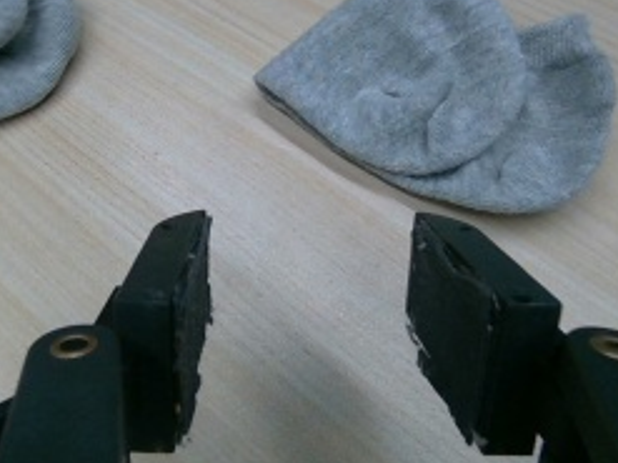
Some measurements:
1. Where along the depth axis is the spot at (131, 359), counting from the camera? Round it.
Seen from the camera, the spot at (131, 359) lies at a depth of 7 cm.
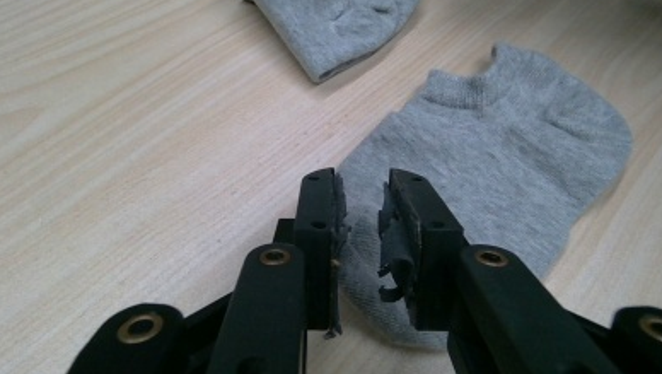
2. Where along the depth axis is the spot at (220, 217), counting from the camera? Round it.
Seen from the camera, the spot at (220, 217) lies at a depth of 13 cm.
